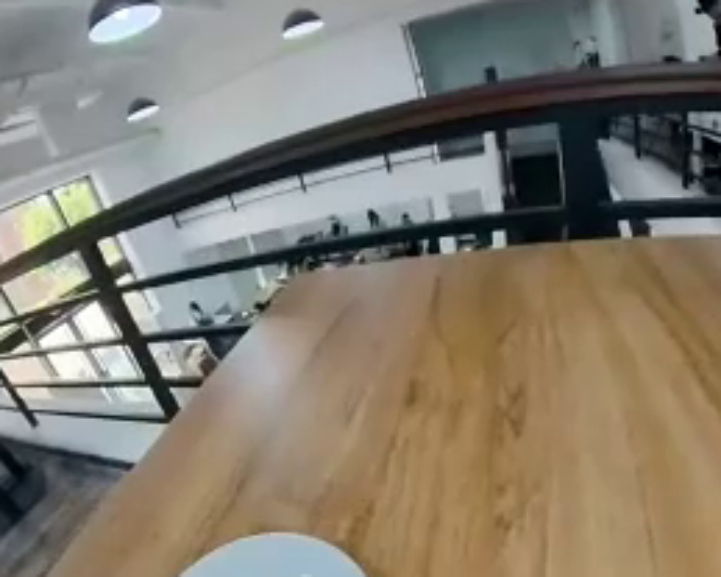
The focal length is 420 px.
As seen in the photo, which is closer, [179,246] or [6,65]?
[6,65]

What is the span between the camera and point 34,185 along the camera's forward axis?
4.65m

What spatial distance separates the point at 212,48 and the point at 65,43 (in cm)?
176.4

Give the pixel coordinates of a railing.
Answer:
(563, 140)

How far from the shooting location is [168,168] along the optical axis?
21.226 feet

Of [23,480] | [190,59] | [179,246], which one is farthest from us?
[179,246]

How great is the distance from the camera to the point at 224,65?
210.88 inches

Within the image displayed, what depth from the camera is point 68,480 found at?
127.6 cm

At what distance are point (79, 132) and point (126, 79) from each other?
932mm

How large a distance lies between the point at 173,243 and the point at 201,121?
2.08 metres

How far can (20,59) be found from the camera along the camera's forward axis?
11.356 feet

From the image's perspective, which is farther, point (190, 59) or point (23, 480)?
point (190, 59)

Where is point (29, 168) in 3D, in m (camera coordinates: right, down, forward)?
(-3.981, -1.747, 4.449)

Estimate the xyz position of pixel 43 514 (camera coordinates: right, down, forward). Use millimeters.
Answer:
(-1166, 776, 1127)

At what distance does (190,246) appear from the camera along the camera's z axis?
6.97m

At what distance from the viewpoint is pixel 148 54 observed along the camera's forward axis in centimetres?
468.0

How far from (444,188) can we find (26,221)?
17.986 feet

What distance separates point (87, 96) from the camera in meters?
4.51
